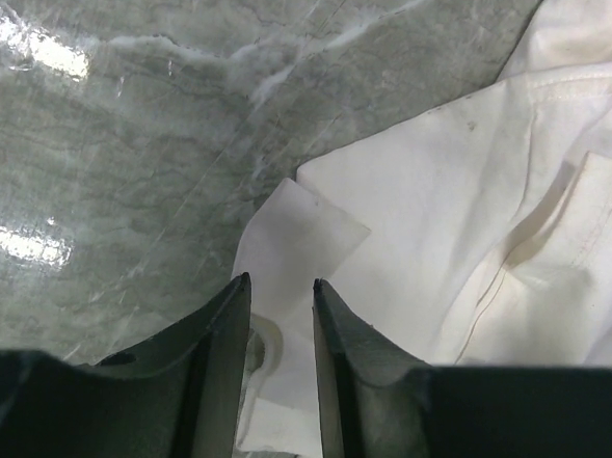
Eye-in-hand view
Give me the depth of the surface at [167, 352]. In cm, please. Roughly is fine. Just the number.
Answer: 8
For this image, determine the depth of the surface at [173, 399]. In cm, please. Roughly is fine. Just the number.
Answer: 6
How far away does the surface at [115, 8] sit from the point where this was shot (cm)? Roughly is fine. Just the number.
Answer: 14
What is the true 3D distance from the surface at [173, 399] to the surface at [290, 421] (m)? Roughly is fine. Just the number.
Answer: 0.18
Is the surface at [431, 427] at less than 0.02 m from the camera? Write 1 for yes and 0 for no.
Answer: 0
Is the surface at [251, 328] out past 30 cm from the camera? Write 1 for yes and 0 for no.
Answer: 0
